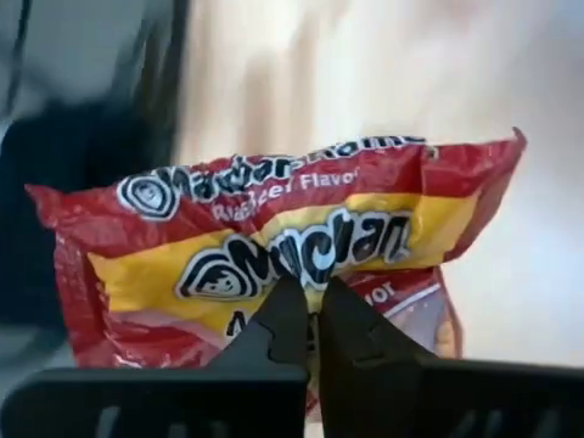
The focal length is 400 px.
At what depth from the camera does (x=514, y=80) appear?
0.759 ft

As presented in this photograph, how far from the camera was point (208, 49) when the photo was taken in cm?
31.6

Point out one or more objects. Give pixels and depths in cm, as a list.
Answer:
- red-and-yellow Maruchan packet (281, 243): 10.1 cm

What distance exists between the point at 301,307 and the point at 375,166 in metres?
0.042

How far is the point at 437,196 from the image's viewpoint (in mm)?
102

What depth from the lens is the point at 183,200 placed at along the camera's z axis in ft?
0.338

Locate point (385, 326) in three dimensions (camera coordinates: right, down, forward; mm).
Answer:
(17, 20, 74)

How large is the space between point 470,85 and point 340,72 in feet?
0.267

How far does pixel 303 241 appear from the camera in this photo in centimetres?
9.9

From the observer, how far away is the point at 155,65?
33.3 cm

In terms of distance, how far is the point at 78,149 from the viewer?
0.346 meters

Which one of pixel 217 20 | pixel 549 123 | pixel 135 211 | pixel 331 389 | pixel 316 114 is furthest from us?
pixel 217 20

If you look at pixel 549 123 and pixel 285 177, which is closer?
pixel 285 177

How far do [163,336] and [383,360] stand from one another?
0.224 ft

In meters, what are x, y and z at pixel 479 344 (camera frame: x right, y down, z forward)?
(0.098, 0.066, 0.214)

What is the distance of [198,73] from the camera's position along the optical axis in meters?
0.315

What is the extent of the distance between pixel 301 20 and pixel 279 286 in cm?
25.4

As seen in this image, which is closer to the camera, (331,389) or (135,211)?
(331,389)
